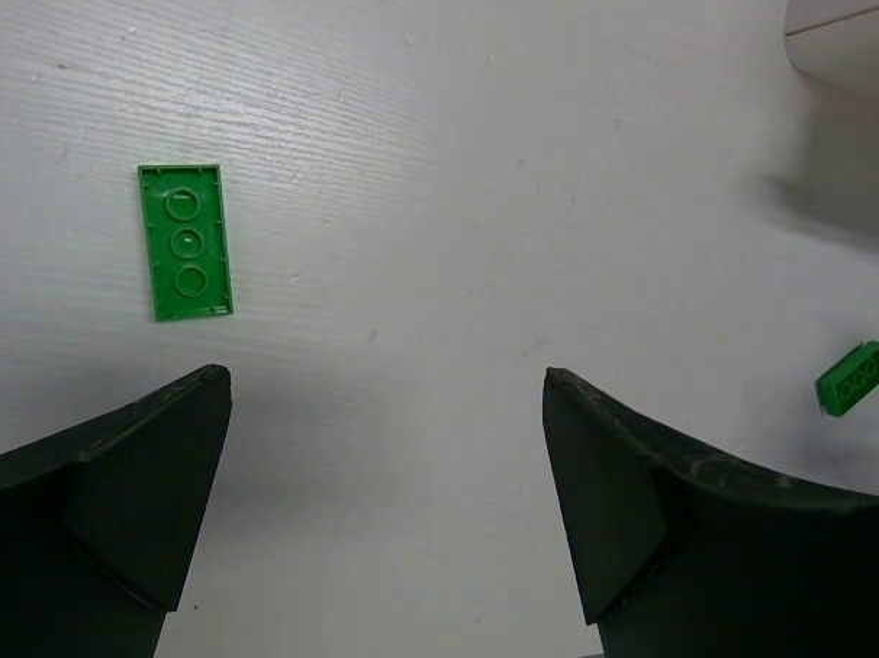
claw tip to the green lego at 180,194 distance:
141 millimeters
